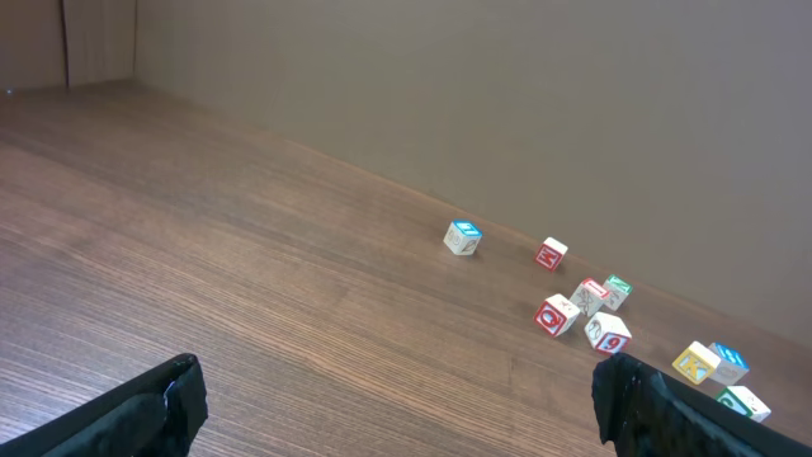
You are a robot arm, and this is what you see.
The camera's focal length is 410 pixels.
### Distance between end-effector fingertips and the white cube located at (463, 235)?
~40.8 centimetres

### What's the forward offset of the red-marked cube located at (556, 315) from the fingertips along the tool axis?
~27.2 centimetres

### How far is the red-marked cube located at (556, 315) laterally from where the fingertips are?
right: 15.3 centimetres

